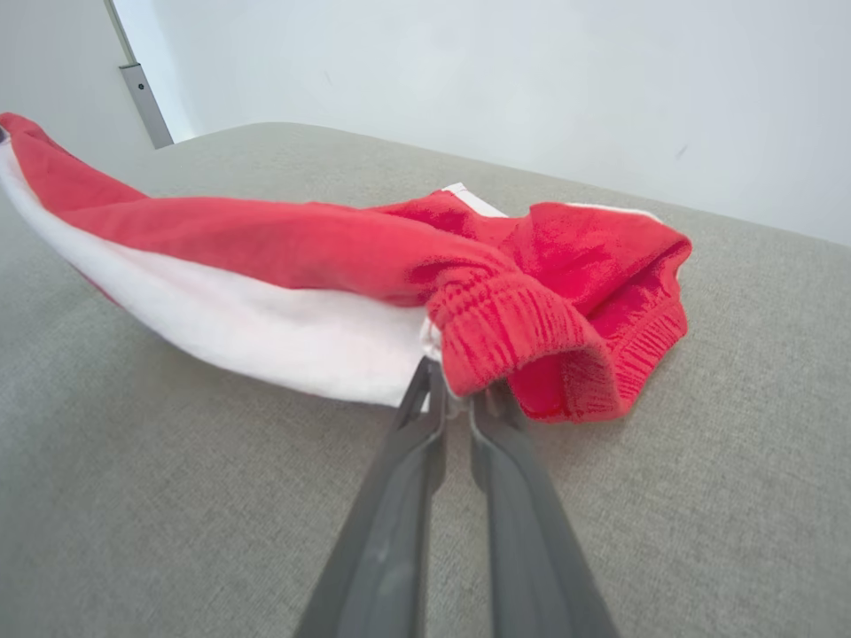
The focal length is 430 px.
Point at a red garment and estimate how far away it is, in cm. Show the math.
Location: (558, 267)
Opposite edges: (101, 239), (685, 332)
Size in pixels = √((685 - 101)² + (332 - 239)²) = 591 px
Actual size ≈ 25.4 cm
Distance from the camera = focal length × actual size / size in pixels = 430 × 25.4 / 591 = 18.5 cm
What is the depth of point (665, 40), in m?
0.454
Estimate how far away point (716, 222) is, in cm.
34.5
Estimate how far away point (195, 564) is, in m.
0.157
